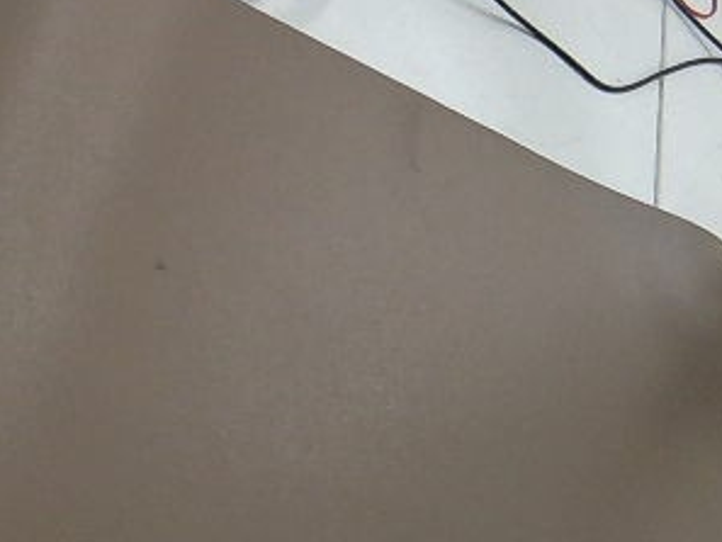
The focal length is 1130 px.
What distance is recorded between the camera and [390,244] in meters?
0.41

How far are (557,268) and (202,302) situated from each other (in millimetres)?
152

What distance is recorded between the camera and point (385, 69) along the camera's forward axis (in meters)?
0.59

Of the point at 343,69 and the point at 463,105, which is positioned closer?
the point at 343,69

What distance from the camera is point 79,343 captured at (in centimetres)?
33.2

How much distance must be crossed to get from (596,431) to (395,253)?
99mm

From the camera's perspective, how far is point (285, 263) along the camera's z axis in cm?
38.1

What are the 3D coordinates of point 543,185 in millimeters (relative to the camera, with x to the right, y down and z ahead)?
(72, -34, 458)

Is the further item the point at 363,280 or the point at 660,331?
the point at 660,331

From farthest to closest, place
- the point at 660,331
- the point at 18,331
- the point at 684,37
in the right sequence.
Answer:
the point at 684,37
the point at 660,331
the point at 18,331

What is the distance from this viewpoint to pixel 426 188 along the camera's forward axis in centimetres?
42.6

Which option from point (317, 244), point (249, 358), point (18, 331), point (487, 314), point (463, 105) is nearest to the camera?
point (18, 331)

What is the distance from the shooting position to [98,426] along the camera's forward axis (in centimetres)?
32.6

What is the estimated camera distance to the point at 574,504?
0.41m

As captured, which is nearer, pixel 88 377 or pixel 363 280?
pixel 88 377

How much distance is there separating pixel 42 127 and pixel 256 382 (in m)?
0.11

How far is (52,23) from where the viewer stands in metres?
0.37

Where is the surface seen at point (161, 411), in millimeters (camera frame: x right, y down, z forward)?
(-60, 43, 338)

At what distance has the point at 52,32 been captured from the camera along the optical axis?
0.37m

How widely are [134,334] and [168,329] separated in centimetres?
1.2

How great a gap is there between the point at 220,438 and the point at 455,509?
0.09m

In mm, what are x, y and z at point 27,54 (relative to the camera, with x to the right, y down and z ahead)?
(-108, -70, 360)

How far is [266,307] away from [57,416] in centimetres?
8.1
